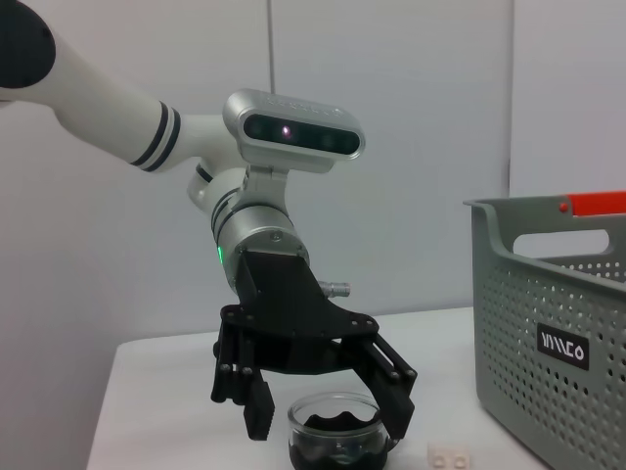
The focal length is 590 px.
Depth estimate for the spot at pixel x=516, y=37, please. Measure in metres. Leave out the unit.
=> 0.889
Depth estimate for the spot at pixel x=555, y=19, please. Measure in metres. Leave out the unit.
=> 0.809
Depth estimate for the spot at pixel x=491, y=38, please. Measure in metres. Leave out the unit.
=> 0.895
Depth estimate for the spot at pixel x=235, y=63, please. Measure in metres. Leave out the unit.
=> 0.837
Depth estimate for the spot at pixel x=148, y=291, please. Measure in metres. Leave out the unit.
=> 0.857
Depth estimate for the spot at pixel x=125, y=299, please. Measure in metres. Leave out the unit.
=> 0.851
